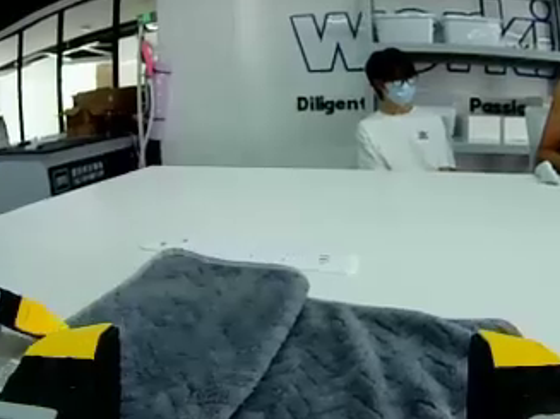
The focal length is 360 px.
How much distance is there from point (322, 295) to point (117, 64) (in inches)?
153.25

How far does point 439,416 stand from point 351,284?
202mm

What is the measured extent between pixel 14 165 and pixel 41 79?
8.835 ft

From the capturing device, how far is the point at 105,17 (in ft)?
10.813

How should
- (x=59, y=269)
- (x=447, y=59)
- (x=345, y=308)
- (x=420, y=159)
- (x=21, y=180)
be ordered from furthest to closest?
(x=447, y=59) → (x=21, y=180) → (x=420, y=159) → (x=59, y=269) → (x=345, y=308)

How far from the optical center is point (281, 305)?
0.314 m

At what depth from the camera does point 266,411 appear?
0.673 ft

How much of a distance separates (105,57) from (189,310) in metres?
4.048

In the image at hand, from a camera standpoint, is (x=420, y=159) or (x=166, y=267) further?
(x=420, y=159)

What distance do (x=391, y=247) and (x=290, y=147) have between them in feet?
7.554

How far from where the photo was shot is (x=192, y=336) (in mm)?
280

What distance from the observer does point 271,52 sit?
2540mm

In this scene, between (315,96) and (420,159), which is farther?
(315,96)

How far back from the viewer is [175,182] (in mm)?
922

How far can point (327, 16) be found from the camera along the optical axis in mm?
2361

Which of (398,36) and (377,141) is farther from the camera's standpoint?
(398,36)

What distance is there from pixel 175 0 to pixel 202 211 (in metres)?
2.474

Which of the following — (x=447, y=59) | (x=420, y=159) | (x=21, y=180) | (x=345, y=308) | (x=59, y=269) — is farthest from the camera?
(x=447, y=59)

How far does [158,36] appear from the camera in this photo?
99.02 inches

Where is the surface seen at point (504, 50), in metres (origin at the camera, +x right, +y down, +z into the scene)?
(1.302, -0.885, 1.643)

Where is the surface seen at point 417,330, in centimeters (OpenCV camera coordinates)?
(11.3, 10.4, 27.6)

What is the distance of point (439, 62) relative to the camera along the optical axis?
7.351 ft

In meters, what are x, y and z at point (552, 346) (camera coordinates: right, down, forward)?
(0.228, 0.125, 0.227)
